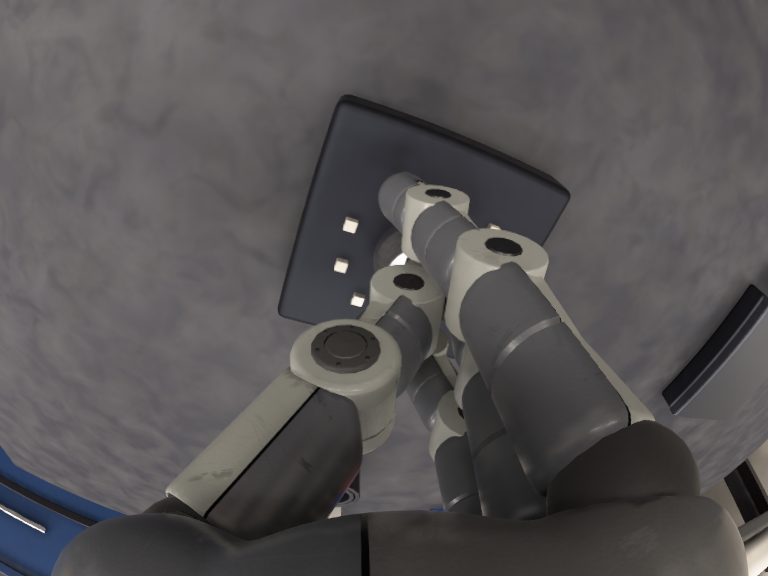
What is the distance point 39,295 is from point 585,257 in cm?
43.4

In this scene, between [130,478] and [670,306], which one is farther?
[130,478]

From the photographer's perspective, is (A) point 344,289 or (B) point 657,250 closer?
(A) point 344,289

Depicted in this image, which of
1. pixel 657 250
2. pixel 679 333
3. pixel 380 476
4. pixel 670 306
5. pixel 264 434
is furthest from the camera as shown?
pixel 380 476

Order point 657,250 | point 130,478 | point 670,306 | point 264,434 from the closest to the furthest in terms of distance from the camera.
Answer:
point 264,434, point 657,250, point 670,306, point 130,478

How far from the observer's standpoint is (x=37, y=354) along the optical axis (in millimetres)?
280

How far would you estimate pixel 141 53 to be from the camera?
0.154m

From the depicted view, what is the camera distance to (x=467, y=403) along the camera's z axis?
9.9 cm

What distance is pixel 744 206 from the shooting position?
216mm

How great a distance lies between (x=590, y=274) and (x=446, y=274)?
0.200 meters

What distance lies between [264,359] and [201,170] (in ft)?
0.490

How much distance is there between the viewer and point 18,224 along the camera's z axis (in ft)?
0.659

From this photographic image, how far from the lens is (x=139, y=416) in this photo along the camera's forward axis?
33.0 centimetres

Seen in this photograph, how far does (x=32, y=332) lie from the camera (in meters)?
0.263

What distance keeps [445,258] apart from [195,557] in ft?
0.279

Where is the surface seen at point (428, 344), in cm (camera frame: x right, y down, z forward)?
(1.4, 1.8, 12.0)

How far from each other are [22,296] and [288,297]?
270 mm

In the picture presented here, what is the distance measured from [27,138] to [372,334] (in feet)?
0.884

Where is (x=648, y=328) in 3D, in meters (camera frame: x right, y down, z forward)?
(0.234, 0.036, 0.286)

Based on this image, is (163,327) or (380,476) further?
(380,476)

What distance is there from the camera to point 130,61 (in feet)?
0.508

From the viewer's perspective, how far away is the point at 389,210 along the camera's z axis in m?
0.139

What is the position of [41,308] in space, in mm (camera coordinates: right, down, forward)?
(-302, 18, 247)
